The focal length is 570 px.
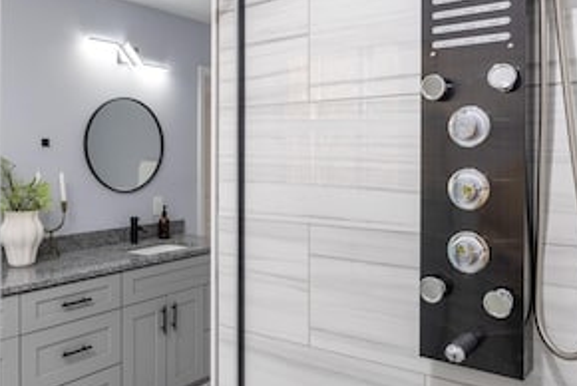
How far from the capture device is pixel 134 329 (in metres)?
2.30

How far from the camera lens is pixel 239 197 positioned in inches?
63.8

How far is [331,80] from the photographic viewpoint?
141cm

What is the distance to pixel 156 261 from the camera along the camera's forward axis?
2.22 metres

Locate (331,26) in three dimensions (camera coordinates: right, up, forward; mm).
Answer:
(108, 423, 1395)

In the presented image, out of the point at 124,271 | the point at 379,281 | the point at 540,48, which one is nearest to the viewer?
the point at 540,48

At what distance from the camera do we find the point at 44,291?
1.95 meters

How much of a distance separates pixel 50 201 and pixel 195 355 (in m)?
1.07

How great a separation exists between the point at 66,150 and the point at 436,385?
1.30 metres

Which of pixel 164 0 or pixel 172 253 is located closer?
pixel 164 0

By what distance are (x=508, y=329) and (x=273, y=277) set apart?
652 millimetres

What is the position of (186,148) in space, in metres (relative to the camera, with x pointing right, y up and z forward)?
(-0.38, 0.17, 2.08)

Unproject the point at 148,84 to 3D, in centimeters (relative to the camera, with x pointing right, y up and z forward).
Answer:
(-49, 38, 193)

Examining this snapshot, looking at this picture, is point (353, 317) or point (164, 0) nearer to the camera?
point (353, 317)

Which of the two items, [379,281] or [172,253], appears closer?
[379,281]

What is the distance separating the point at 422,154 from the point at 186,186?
1.14 m

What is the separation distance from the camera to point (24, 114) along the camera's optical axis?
1591mm

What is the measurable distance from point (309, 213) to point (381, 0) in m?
0.56

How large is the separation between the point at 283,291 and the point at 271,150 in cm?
38

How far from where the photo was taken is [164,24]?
1.94 metres

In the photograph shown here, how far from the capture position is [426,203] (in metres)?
1.21

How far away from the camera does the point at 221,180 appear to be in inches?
65.2

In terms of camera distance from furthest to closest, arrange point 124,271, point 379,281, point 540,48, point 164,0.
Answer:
point 124,271 → point 164,0 → point 379,281 → point 540,48
